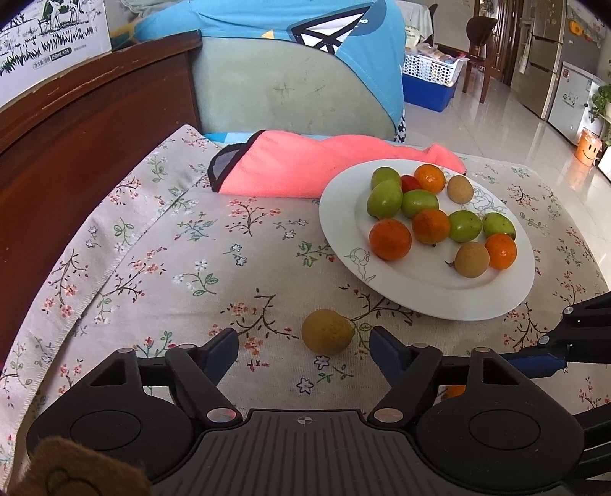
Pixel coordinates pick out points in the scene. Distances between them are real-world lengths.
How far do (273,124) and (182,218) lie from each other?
0.235 meters

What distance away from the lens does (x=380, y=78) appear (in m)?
0.318

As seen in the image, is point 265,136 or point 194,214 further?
point 265,136

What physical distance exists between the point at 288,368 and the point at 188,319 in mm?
77

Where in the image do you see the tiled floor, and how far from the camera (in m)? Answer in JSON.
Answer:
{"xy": [516, 126], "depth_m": 1.514}

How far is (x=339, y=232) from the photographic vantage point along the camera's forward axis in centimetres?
21.7

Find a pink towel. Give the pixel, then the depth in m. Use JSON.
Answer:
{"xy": [306, 168], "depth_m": 0.275}

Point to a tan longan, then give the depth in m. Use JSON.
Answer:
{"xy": [327, 331], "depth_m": 0.159}

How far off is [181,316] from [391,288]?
145 mm

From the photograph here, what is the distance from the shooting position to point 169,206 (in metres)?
0.279

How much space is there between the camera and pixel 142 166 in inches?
10.63

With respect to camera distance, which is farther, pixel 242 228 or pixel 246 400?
pixel 242 228

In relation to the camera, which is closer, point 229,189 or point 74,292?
point 74,292

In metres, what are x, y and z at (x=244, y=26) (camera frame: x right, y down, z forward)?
(-0.086, -0.329, 0.286)

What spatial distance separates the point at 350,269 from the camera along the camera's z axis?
190mm

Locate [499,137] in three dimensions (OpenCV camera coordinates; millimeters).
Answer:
(1147, -751, 1287)

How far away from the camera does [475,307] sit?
0.170 m

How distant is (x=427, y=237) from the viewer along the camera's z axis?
0.681 feet

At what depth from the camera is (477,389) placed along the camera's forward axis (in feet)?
0.206

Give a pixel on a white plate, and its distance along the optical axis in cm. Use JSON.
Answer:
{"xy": [336, 214], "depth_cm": 23.3}

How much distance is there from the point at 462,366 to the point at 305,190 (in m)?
0.220
